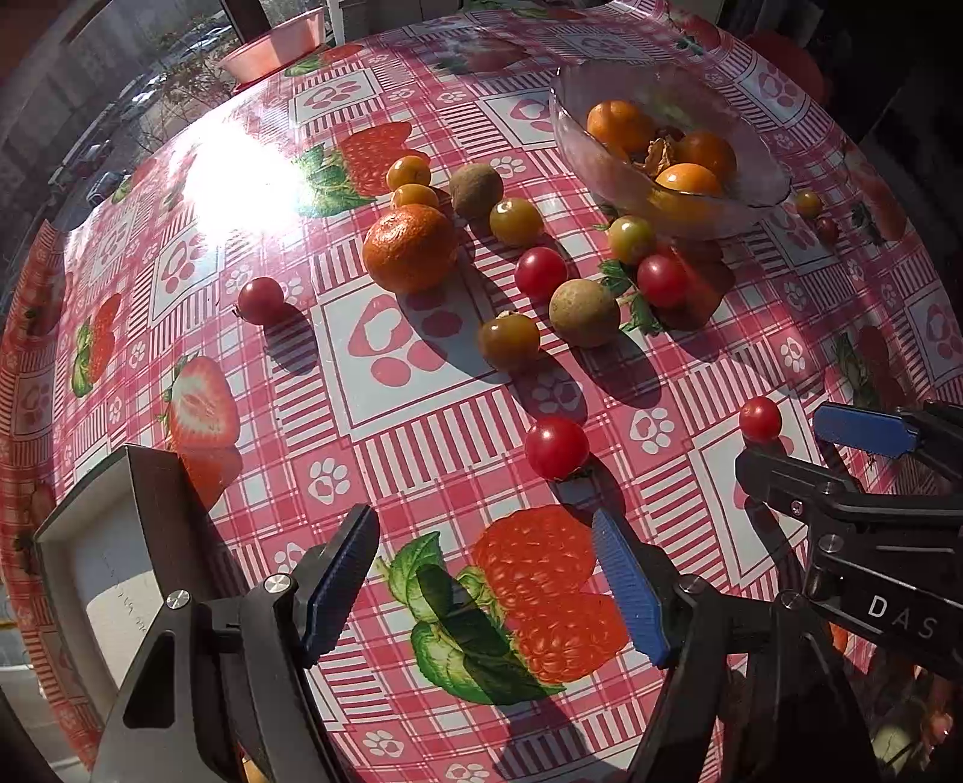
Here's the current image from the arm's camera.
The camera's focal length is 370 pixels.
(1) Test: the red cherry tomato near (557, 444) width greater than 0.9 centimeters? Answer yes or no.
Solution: yes
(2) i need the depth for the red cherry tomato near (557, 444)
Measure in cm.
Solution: 12.1
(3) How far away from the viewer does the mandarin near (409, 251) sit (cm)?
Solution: 12.5
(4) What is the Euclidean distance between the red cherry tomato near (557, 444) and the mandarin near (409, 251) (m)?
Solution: 0.087
